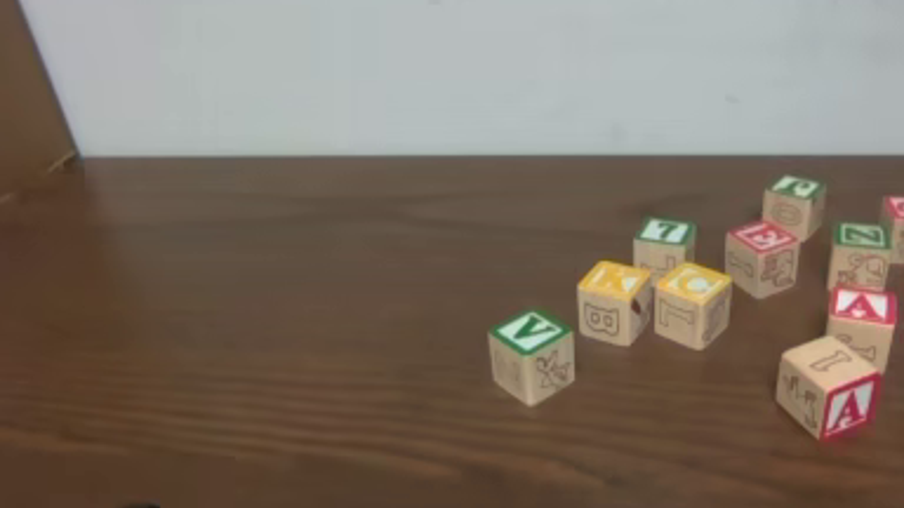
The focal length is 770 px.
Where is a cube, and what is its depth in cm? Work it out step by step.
Pixel: (827, 379)
Edge pixels: (787, 351), (867, 423)
Apparent span = sqrt((867 - 787)^2 + (423 - 351)^2) = 108 px
Real span: about 4.7 cm
Distance from the camera = focal length * real span / apparent span = 770 * 4.7 / 108 = 33.5 cm
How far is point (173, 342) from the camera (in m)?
0.432
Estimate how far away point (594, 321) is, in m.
0.401
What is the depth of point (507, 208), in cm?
55.0
